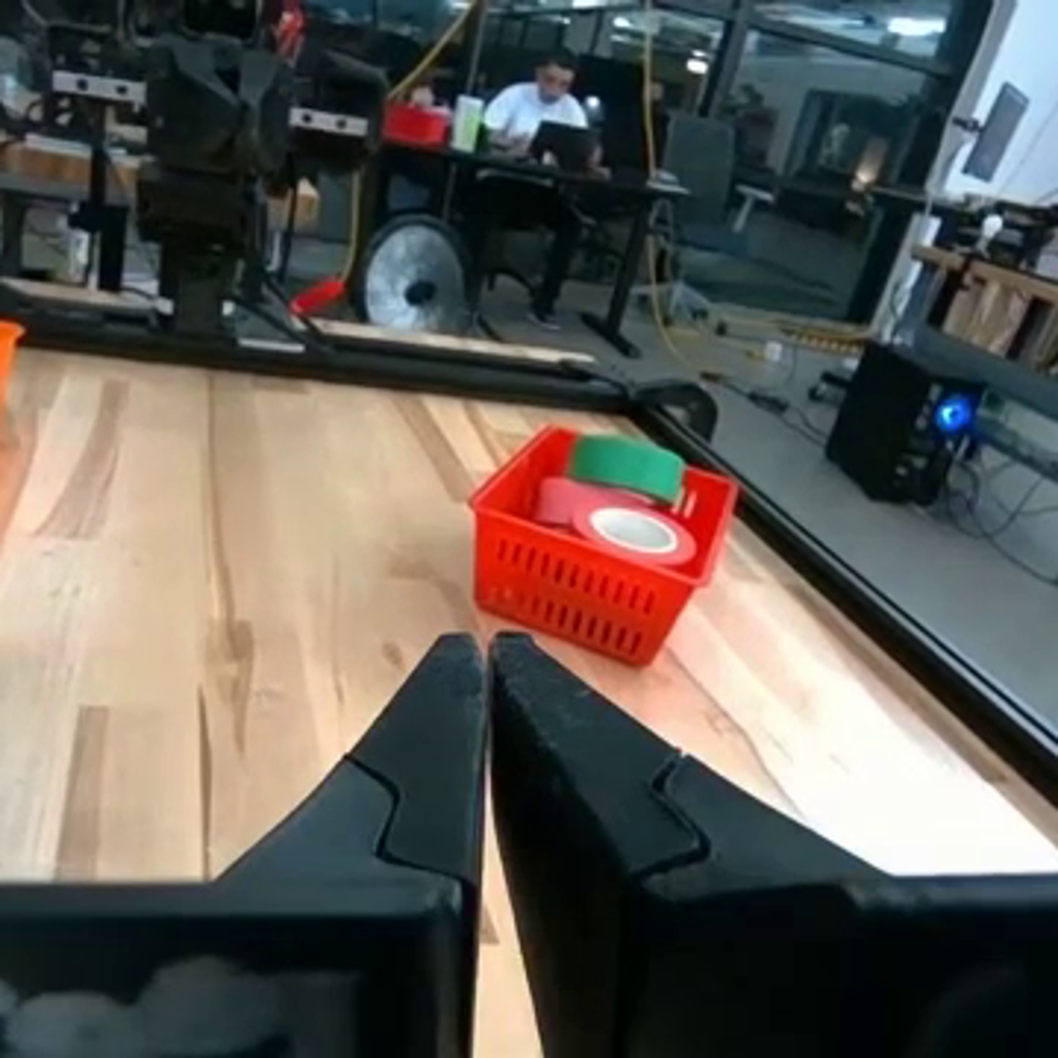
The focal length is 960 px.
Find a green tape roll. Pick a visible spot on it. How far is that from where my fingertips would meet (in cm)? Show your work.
Where the fingertips would meet: pixel (504, 693), depth ≈ 10.9 cm
Green tape roll: pixel (630, 465), depth ≈ 52.6 cm
Forward = object depth - fingertip depth = 52.6 - 10.9 = 41.7 cm
Right of the fingertips ≈ 11.0 cm
Down from the fingertips ≈ -5.3 cm
Total distance = sqrt(forward^2 + right^2 + down^2) = sqrt(41.7^2 + 11.0^2 + (-5.3)^2) = 43.5 cm
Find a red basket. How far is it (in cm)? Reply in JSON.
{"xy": [603, 601], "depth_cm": 45.2}
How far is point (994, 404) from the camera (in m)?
3.181
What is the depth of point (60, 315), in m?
0.710
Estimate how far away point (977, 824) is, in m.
0.406
